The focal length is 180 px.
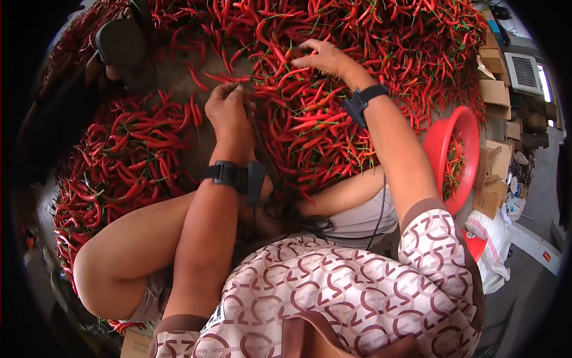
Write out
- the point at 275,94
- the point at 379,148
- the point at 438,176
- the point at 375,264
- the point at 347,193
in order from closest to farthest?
1. the point at 375,264
2. the point at 379,148
3. the point at 275,94
4. the point at 347,193
5. the point at 438,176

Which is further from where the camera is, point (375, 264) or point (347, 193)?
point (347, 193)

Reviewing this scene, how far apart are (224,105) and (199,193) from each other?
14.6 centimetres

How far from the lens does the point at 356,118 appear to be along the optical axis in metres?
0.331

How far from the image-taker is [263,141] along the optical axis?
1.272ft

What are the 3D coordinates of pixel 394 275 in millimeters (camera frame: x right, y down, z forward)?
(116, 105, 168)

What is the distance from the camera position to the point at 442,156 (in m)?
0.444

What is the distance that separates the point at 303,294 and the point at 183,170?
14.28 inches

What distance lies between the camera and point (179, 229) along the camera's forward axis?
230 mm

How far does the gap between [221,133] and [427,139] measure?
27.38 inches

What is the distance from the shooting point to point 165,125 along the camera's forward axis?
317 mm

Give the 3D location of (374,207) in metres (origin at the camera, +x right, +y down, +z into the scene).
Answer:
(0.195, 0.054, 0.405)

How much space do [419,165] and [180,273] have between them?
0.365 metres

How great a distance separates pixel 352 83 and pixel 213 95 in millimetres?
242

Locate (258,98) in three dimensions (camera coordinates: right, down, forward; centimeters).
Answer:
(-7.5, -18.9, 37.0)

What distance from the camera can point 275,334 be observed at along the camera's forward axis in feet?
0.426

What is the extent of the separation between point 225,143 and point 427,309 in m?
0.341

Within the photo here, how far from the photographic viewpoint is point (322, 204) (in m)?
0.438

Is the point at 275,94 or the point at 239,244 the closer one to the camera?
the point at 275,94

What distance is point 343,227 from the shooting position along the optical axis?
0.405 metres

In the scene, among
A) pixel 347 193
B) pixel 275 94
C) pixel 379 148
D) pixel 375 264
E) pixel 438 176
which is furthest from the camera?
pixel 438 176

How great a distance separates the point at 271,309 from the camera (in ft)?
0.515

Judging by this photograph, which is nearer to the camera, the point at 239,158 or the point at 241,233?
the point at 239,158
